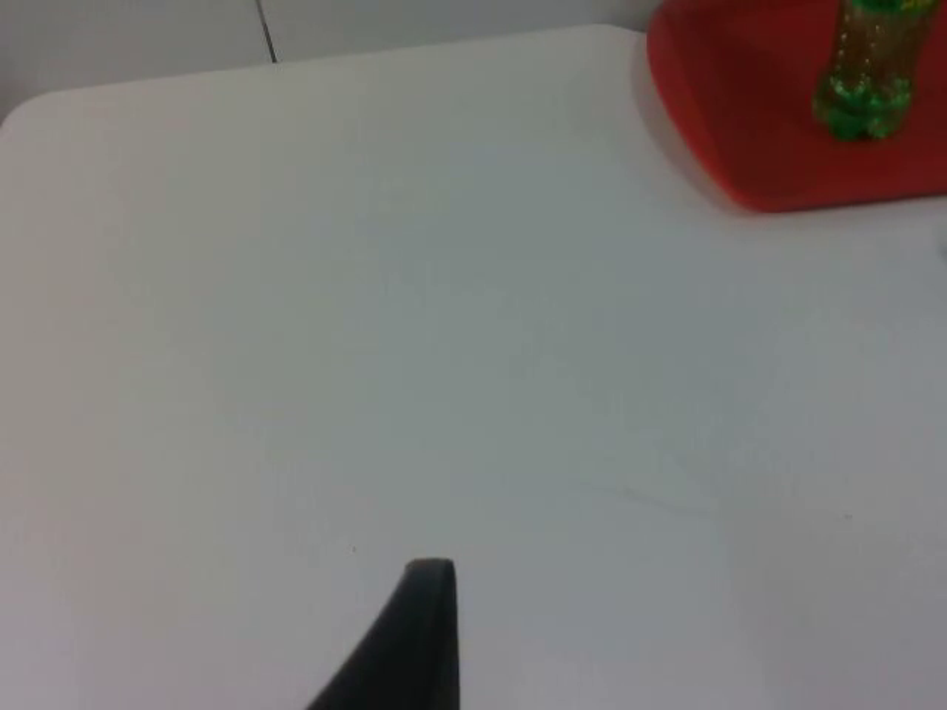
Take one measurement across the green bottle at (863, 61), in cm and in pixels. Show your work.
Real span ≈ 5.4 cm
Edges: (832, 53), (913, 76)
Apparent span = √((913 - 832)² + (76 - 53)²) = 84 px
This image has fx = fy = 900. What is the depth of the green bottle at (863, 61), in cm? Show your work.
Distance = focal length · real span / apparent span = 900 · 5.4 / 84 = 57.9 cm
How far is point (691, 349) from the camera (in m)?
0.517
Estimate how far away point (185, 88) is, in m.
0.726
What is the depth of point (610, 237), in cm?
58.2
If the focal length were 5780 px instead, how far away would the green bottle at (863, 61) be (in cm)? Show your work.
Distance = focal length · real span / apparent span = 5780 · 5.4 / 84 = 371.6 cm
